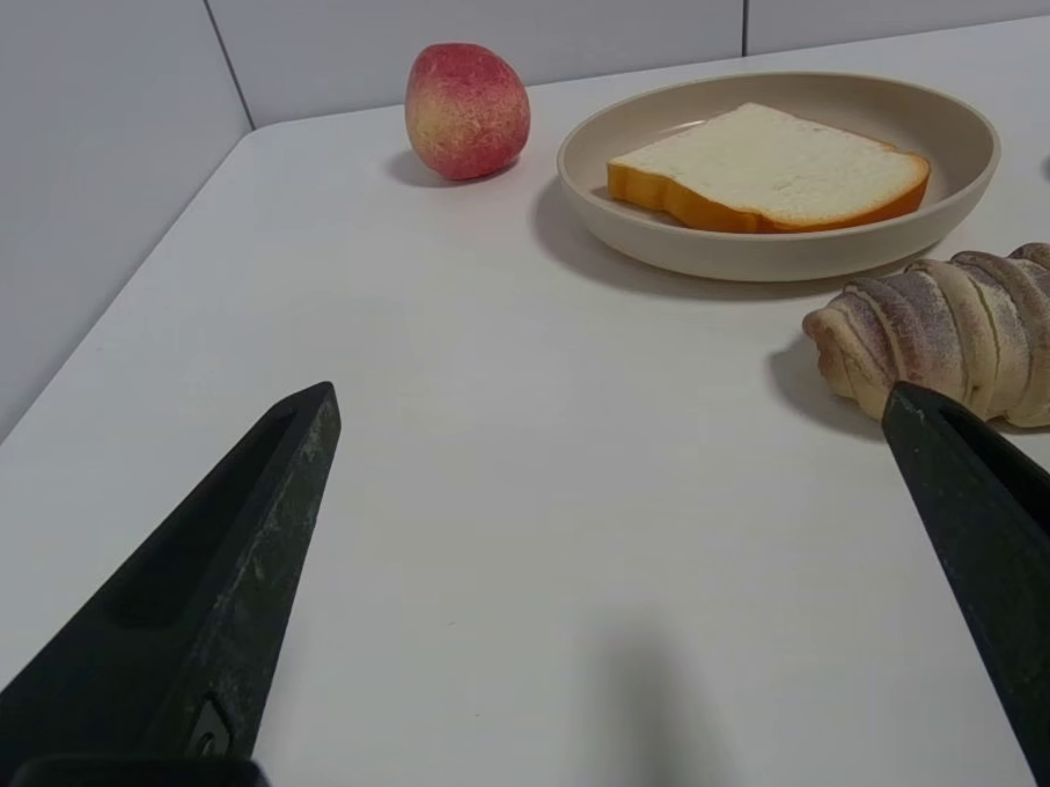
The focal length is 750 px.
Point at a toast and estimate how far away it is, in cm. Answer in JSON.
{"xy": [769, 170], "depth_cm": 36.2}
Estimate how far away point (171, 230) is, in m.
0.468
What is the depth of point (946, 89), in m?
0.478
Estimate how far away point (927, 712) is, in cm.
18.0
